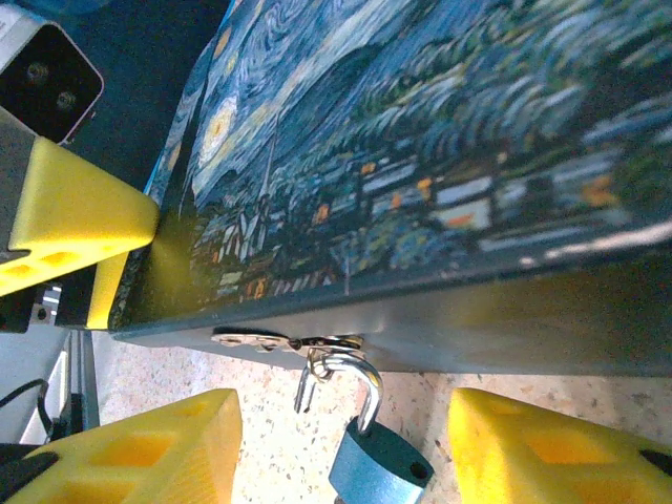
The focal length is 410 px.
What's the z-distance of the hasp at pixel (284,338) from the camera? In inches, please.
It's 3.2 in away.

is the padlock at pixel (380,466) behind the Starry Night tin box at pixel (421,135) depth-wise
yes

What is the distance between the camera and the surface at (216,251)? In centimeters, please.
Maybe 8.7 cm.

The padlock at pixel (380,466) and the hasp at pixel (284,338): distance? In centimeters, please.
~4.4 cm

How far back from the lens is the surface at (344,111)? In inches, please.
I'd estimate 2.6 in.

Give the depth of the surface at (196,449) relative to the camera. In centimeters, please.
Estimated at 6.8 cm.

